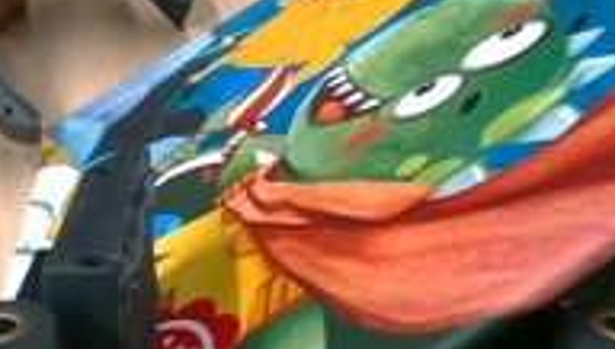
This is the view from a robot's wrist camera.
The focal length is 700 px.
How far does the camera sit from the point at column 78, row 8?
1) 13 inches 2) 6 inches
1)
Is the camera closer to the point at column 27, row 72 than to the point at column 27, row 132?
1) Yes 2) No
2)
What is the Euclidean distance between the point at column 27, row 72 and the point at column 1, row 203?
1) 2 inches 2) 3 inches
2)
Please tell me the depth of the point at column 52, row 14 as seen from the camera.
1) 3 inches 2) 5 inches 3) 8 inches 4) 13 inches
4)
The point at column 78, row 8 from the point at column 126, row 8, distance?
1) 2 inches 2) 1 inch
2)
Who's closer to the camera, the point at column 1, row 203 or the point at column 126, row 8?
1) the point at column 1, row 203 2) the point at column 126, row 8
1)
